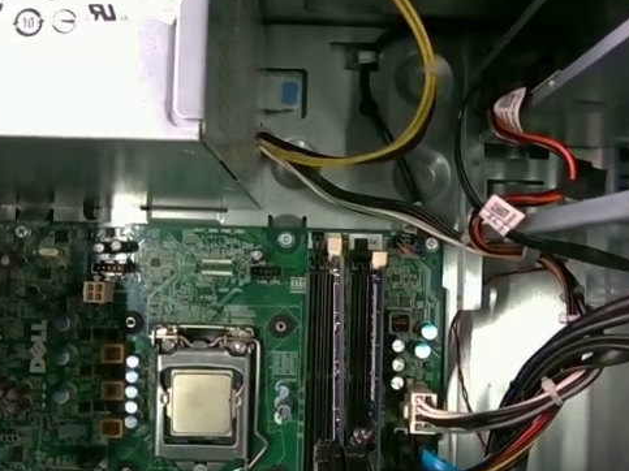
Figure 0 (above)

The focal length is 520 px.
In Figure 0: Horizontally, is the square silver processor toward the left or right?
Left

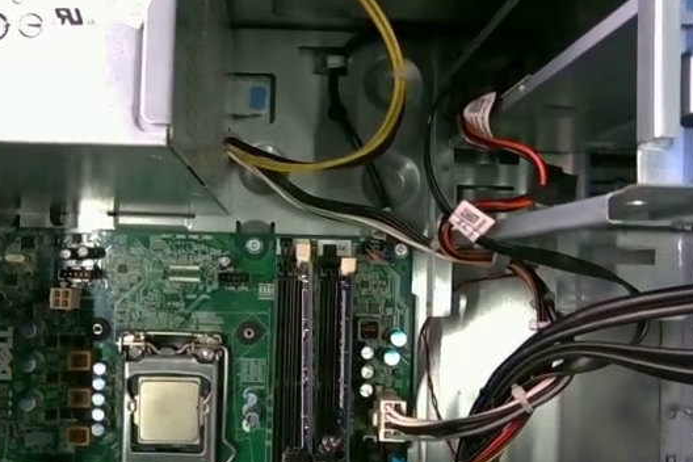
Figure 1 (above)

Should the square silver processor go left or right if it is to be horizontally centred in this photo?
Right

